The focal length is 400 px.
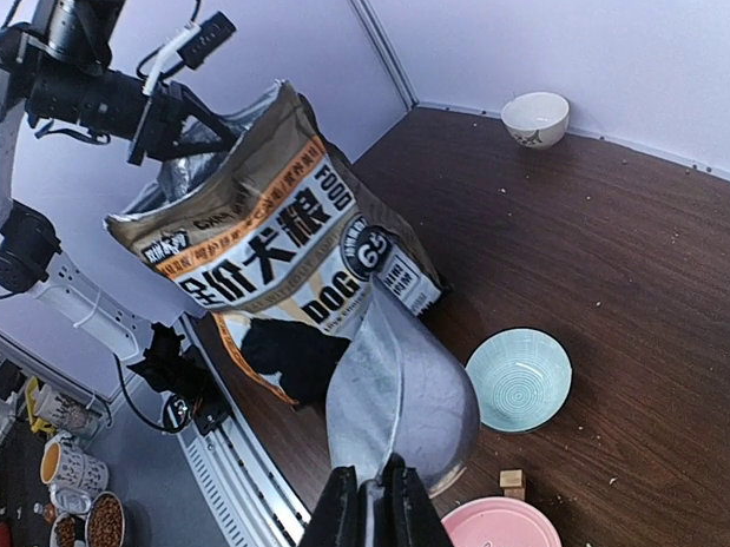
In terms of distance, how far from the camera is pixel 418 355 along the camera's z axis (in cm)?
11.0

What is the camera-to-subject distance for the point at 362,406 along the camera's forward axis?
0.350ft

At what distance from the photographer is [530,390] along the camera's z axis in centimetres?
38.4

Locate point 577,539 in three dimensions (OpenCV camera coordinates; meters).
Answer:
(0.201, 0.254, 0.285)

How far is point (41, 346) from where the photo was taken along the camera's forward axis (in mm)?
612

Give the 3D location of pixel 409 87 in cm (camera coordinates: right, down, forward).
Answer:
(10.7, -44.7, 88.9)

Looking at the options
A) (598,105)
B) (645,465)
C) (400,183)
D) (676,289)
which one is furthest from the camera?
(400,183)

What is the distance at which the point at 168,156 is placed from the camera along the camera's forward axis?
1.068 feet

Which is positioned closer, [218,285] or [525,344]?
[218,285]

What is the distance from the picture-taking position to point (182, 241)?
32.9 centimetres

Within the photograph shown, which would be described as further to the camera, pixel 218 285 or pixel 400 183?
pixel 400 183

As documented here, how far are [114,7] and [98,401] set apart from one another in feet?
2.602

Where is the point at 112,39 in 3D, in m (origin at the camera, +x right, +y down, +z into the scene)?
(-0.432, -0.397, 0.507)

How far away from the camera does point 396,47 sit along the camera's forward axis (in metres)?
0.807

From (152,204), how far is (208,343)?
16.19 inches

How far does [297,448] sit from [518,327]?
1.054 feet

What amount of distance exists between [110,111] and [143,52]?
410mm

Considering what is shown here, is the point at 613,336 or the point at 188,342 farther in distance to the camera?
the point at 188,342

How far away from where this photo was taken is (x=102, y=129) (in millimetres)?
281

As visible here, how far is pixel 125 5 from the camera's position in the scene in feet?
1.613

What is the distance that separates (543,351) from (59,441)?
1050mm

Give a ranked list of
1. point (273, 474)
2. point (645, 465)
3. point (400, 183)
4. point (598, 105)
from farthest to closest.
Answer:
1. point (400, 183)
2. point (598, 105)
3. point (273, 474)
4. point (645, 465)

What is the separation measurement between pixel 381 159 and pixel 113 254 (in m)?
0.571
